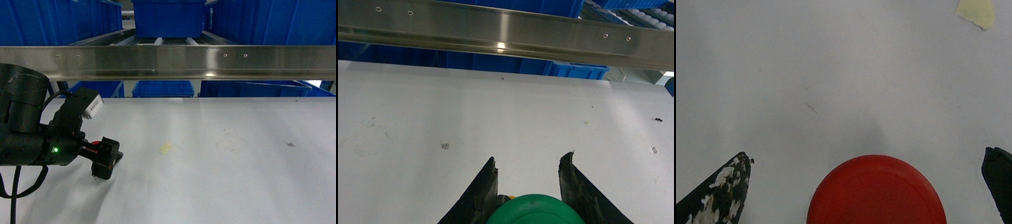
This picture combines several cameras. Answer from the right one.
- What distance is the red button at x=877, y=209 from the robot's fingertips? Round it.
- 3 cm
